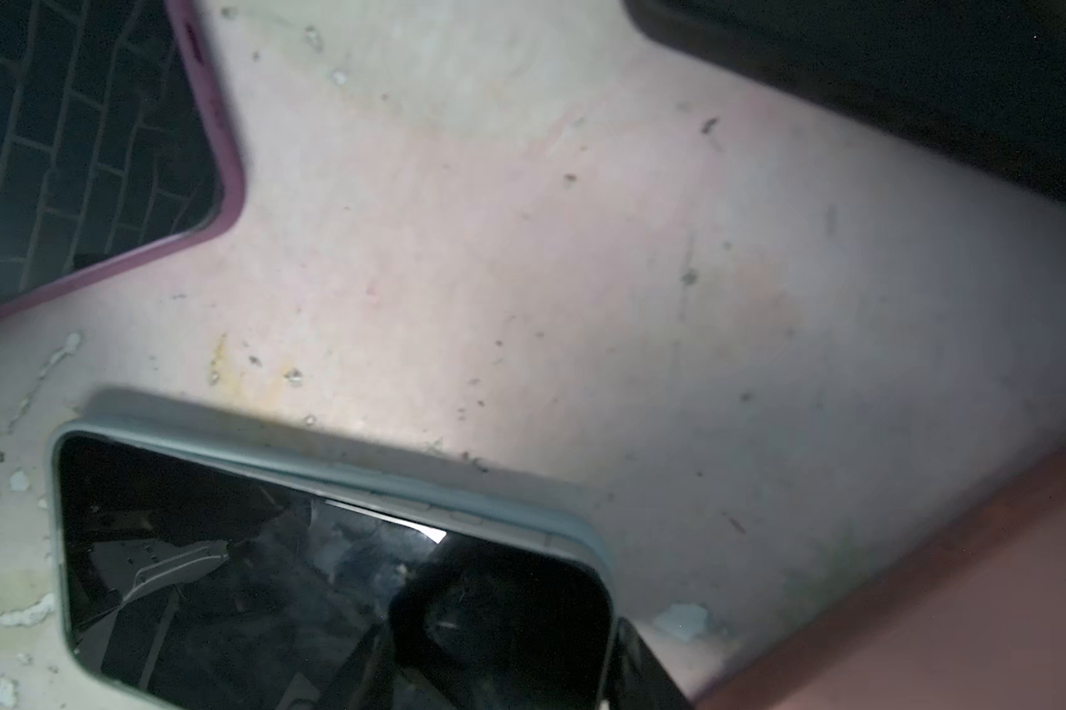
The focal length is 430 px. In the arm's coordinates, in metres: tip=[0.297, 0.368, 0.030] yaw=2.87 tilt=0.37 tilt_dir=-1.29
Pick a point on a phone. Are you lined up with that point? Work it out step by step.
Phone: pixel (354, 622)
Where the gripper would land: (489, 639)
Error right in the picture: about -0.033 m
Error up in the picture: about -0.001 m
Picture right, in the arm's axes = (cos(yaw), sin(yaw)) = (cos(2.87), sin(2.87)) = (-0.963, 0.268)
Picture up, in the arm's axes = (-sin(yaw), cos(yaw)) = (-0.268, -0.963)
Move = error right * picture right + error up * picture up = -0.033 * (-0.963, 0.268) + (-0.001) * (-0.268, -0.963) = (0.032, -0.008) m
Target = tip + move = (0.297, 0.368) + (0.032, -0.008) = (0.329, 0.360) m
Length of the move = sqrt(0.032^2 + (-0.008)^2) = 0.033 m
Lined up (within 0.02 m)? 0.033 >= 0.02, so no
